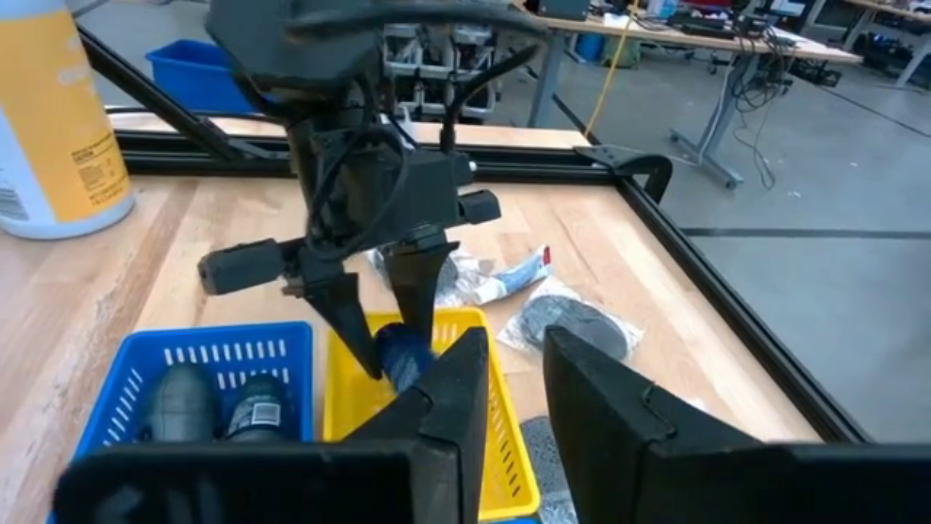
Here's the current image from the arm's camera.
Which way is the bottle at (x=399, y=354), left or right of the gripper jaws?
Left.
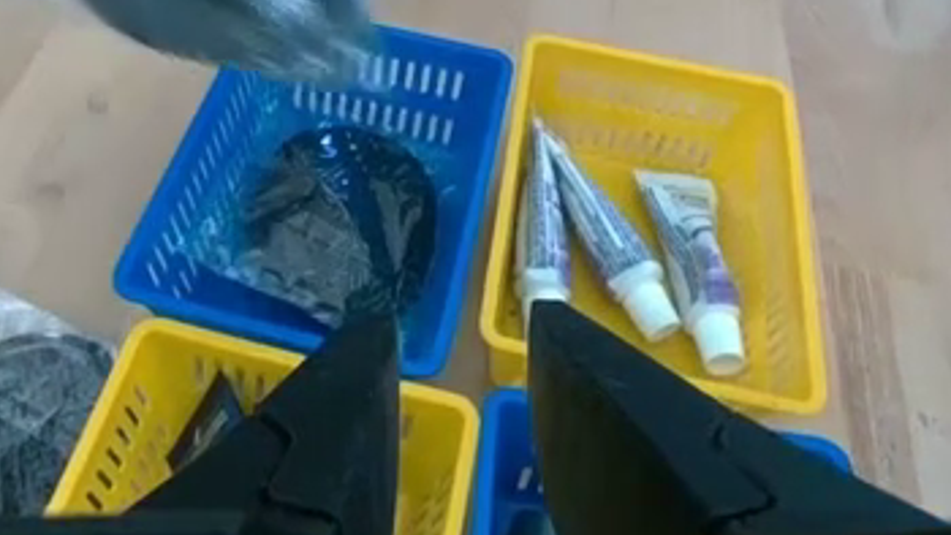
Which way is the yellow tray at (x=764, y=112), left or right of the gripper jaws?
Right.
